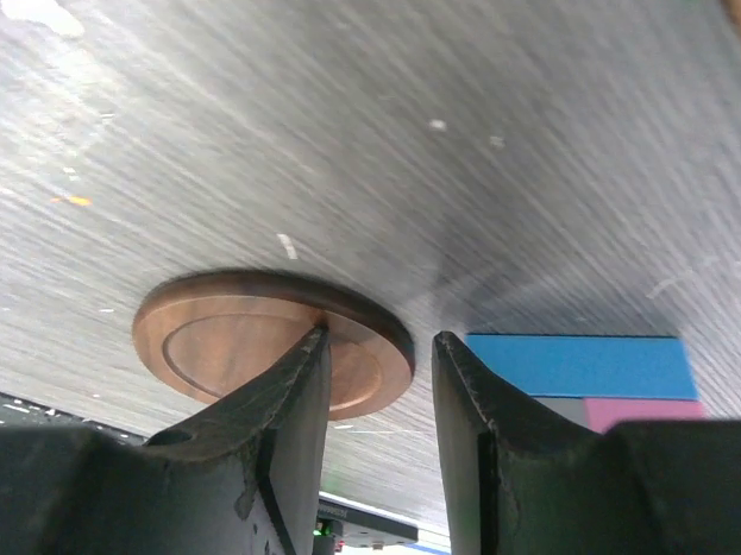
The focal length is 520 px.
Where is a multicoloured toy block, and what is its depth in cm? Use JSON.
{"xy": [606, 379], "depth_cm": 14.3}
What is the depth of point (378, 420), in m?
0.221
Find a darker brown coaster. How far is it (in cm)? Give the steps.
Pixel: (220, 322)
Edge pixels: (133, 323), (413, 360)
Size in the image = sqrt((413 - 133)^2 + (360 - 323)^2) = 282 px
True size: about 8.4 cm
Depth = focal length * true size / size in the image = 520 * 8.4 / 282 = 15.5 cm
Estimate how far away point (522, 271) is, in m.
0.130
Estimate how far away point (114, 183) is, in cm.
11.3
